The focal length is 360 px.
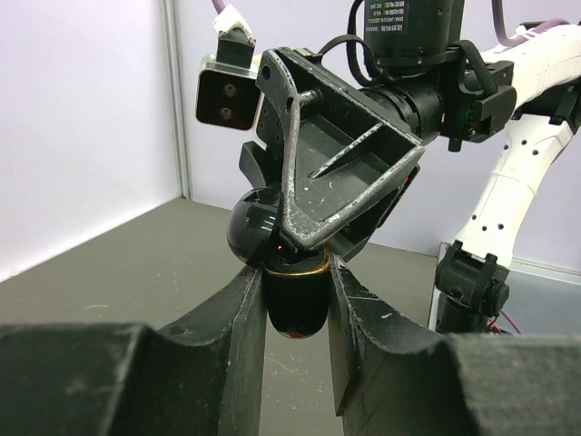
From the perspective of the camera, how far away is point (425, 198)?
79.9 cm

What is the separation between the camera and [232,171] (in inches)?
38.43

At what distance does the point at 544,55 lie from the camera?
339 mm

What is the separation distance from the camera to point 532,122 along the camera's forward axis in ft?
1.45

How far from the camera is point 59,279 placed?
64.0cm

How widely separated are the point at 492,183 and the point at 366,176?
15.05 inches

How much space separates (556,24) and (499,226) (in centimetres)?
23.7

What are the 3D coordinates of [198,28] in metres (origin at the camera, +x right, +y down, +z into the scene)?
(-0.239, -0.468, 0.867)

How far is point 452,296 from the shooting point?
1.579 feet

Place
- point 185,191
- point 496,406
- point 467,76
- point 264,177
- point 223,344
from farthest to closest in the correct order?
point 185,191 > point 467,76 > point 264,177 > point 223,344 > point 496,406

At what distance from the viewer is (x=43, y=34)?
0.64 metres

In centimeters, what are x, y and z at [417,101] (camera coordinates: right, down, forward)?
(8.1, -7.8, 23.5)

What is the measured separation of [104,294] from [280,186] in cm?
53.8

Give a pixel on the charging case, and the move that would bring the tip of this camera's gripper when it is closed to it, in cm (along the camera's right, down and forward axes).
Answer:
[295, 298], offset (-0.1, 1.0, -2.1)

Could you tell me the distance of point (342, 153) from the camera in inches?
6.26

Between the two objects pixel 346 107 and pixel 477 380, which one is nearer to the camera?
pixel 477 380

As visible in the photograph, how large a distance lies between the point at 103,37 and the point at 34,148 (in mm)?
279

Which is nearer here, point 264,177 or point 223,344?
point 223,344
